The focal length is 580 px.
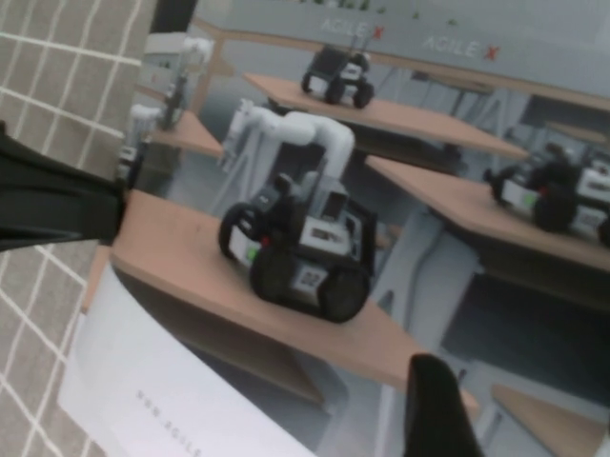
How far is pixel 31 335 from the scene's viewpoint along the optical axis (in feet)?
1.048

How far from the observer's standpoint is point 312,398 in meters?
0.169

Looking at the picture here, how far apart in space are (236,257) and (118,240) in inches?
3.07

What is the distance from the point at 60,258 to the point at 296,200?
7.45 inches

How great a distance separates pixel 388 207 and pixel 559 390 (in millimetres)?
64

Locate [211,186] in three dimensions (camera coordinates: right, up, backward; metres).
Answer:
(-0.034, 0.020, -0.210)

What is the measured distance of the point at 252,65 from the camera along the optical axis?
0.211 meters

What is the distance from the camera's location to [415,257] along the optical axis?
0.158m

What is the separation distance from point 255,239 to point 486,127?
78 mm

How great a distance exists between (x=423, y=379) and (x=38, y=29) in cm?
39.4

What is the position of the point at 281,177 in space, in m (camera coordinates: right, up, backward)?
(-0.007, 0.021, -0.188)

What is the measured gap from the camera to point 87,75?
339 mm

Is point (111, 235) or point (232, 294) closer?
point (232, 294)

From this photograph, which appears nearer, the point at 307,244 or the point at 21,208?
the point at 307,244

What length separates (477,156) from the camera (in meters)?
0.154

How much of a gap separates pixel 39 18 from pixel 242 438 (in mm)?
346

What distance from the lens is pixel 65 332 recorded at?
0.299 meters

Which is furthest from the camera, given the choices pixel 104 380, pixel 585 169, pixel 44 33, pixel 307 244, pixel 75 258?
pixel 44 33

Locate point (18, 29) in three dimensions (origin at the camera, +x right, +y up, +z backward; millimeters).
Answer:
(-204, 152, -418)

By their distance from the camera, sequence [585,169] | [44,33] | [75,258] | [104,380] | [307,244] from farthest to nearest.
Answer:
[44,33]
[75,258]
[104,380]
[307,244]
[585,169]

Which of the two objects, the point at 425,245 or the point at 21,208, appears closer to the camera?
the point at 425,245

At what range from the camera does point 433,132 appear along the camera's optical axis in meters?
0.162

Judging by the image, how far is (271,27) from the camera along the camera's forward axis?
0.210 meters
